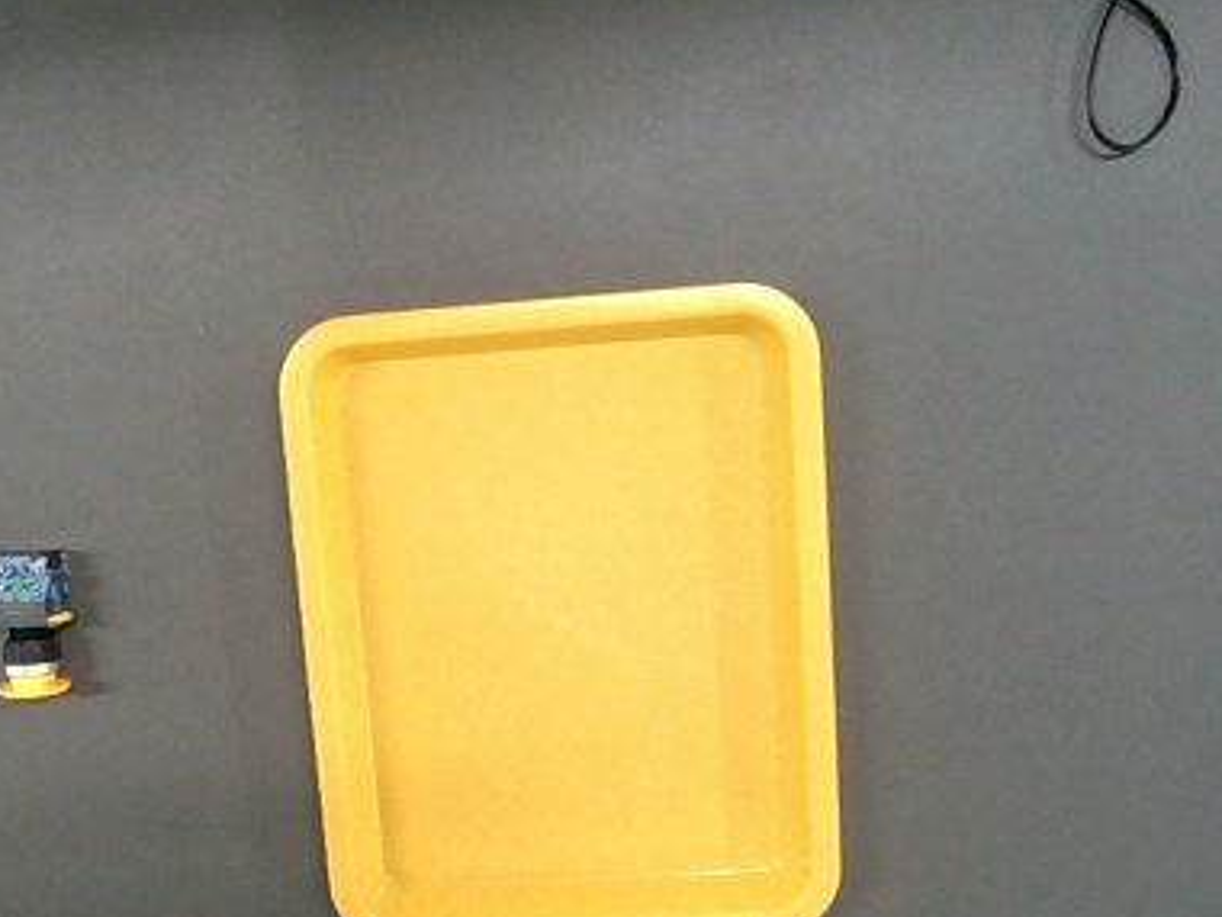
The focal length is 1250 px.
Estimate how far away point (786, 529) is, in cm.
62.2
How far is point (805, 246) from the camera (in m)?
0.616
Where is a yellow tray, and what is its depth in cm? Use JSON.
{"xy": [564, 551], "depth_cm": 65.0}
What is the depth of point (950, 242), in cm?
60.8
